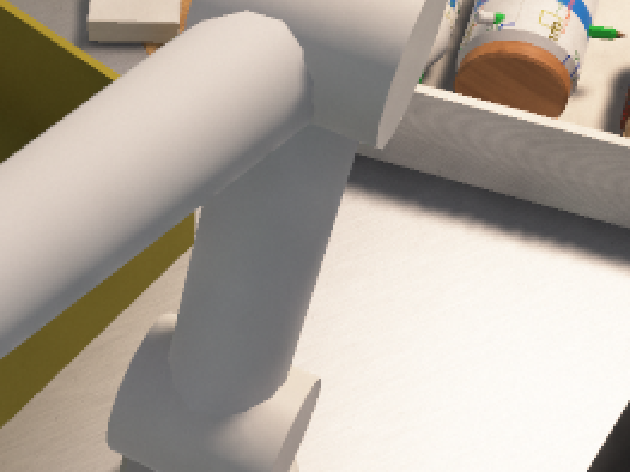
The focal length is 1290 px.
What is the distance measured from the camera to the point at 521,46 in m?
0.868

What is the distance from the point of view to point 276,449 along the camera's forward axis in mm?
616

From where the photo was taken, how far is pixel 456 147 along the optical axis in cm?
87.5

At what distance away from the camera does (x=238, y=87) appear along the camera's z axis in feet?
1.605
